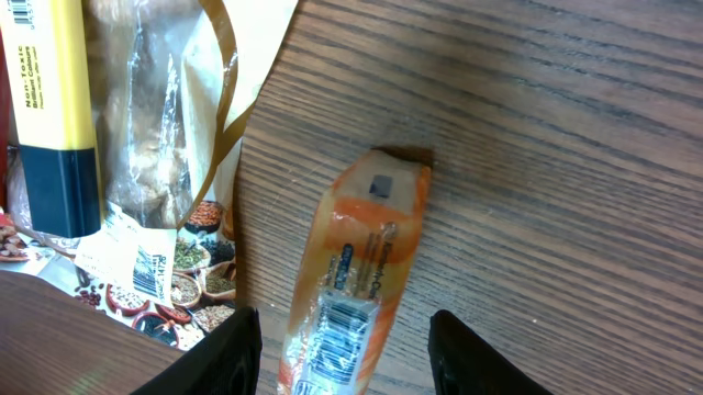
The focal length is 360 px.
<question>Need to align with the orange packet at <367, 224>: what's my horizontal and vertical correction? In inches, please.</question>
<answer>0.2 inches to the right, then 1.2 inches up</answer>
<question>Tell me how much farther the gripper must advance to line up with the yellow marker at <40, 22>. In inches, please.</question>
<answer>approx. 2.2 inches</answer>
<question>To line the tool tip up with the yellow marker at <40, 22>, do you move up or down in the image?</question>
<answer>up</answer>
<question>what sideways move puts the gripper in line with the yellow marker at <40, 22>? In inches, please.</question>
<answer>4.0 inches to the left</answer>
